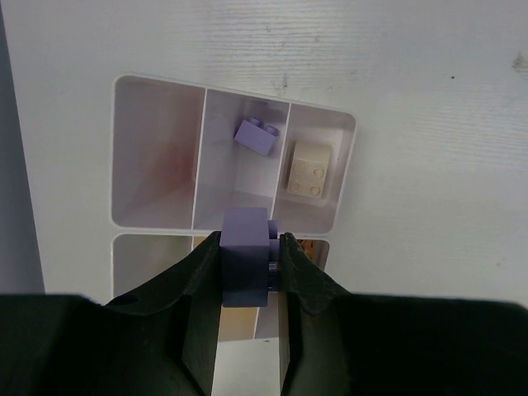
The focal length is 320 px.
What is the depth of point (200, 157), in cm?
20.3
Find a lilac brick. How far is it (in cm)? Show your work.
Pixel: (250, 135)
Edge pixels: (240, 127), (273, 144)
Size in pixels = √((273 - 240)² + (144 - 127)²) = 37 px
Actual size ≈ 3.1 cm
Distance from the camera = focal length · actual size / size in pixels = 320 · 3.1 / 37 = 26.8 cm
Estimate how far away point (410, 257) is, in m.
0.315
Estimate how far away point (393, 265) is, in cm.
32.0
